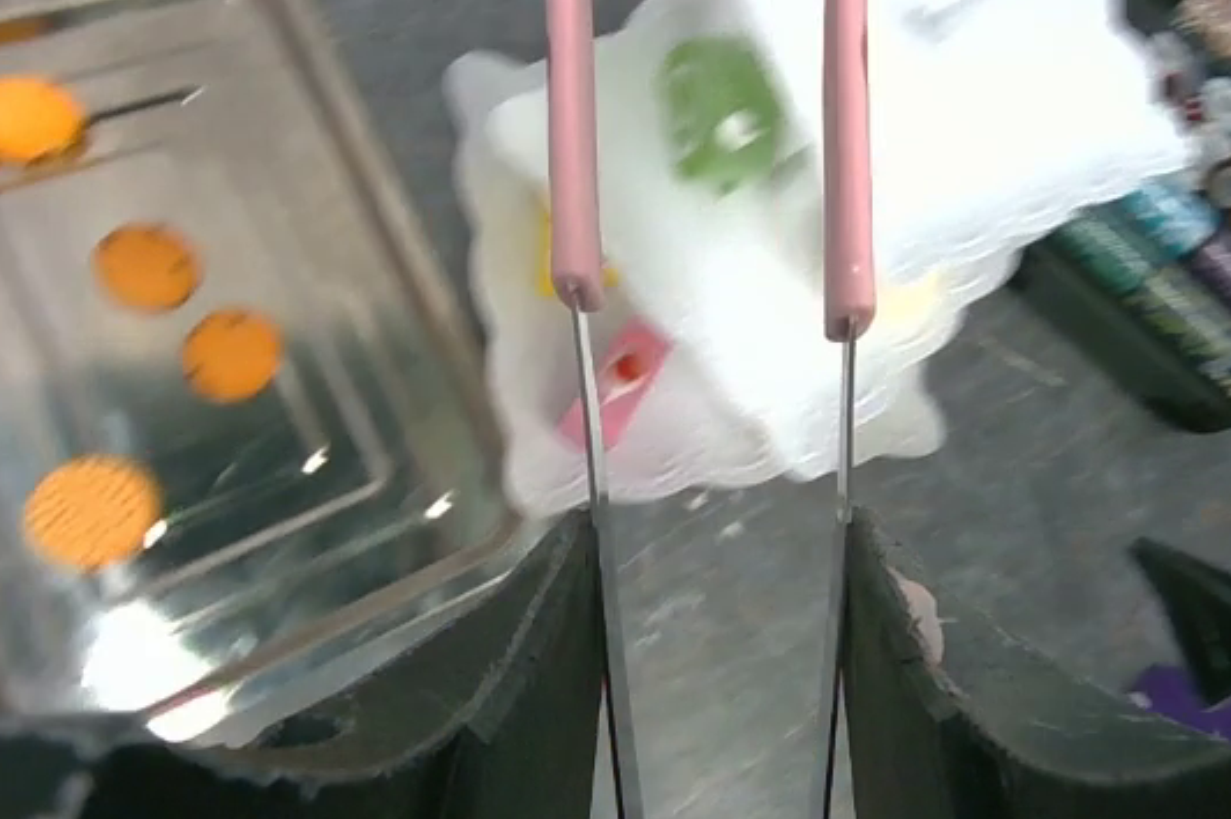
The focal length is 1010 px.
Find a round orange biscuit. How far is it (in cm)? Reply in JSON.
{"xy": [96, 500], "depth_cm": 43.6}
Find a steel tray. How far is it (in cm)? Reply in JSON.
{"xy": [341, 530], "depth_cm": 47.3}
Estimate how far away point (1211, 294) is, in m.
0.62
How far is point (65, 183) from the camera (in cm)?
46.5
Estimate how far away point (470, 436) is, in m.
0.50
